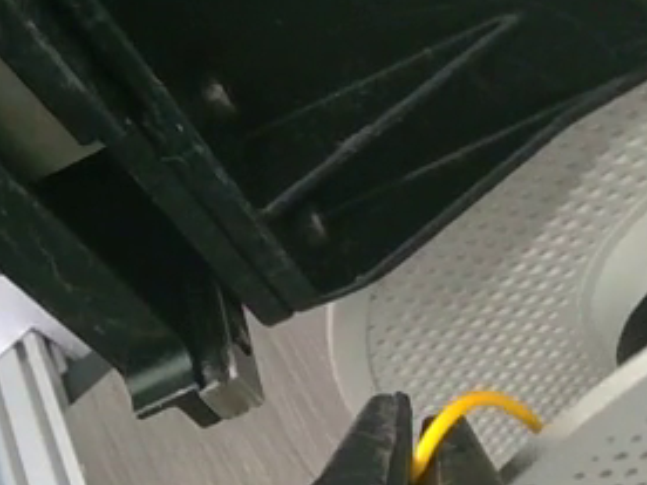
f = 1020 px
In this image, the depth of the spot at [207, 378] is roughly 14.1 cm.
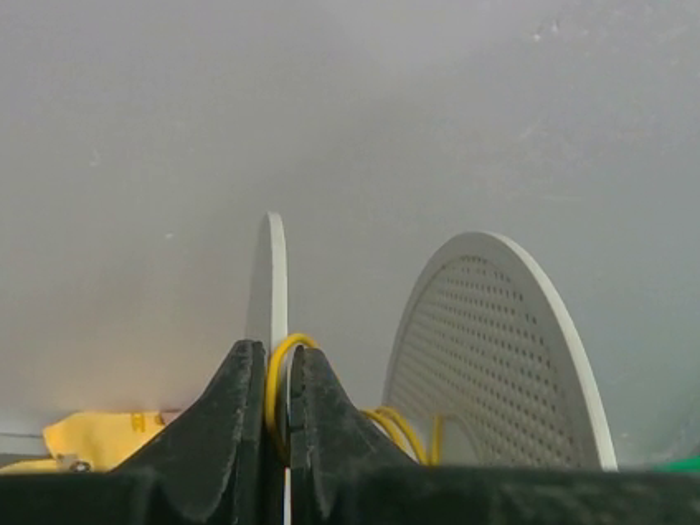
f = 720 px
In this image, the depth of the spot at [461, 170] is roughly 63.2 cm.
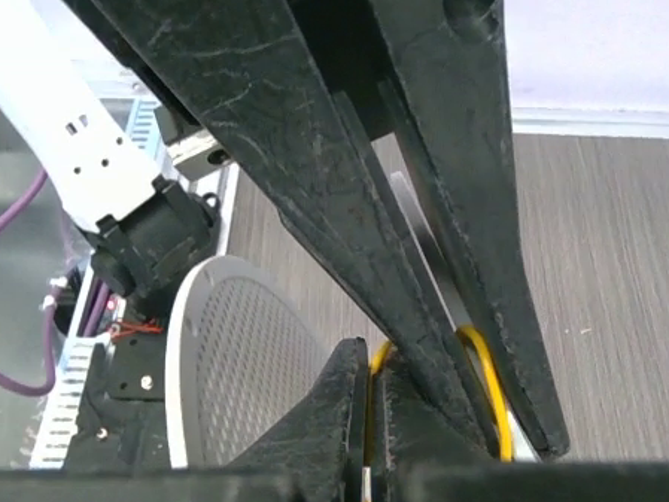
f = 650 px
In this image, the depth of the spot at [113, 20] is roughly 7.8 cm.
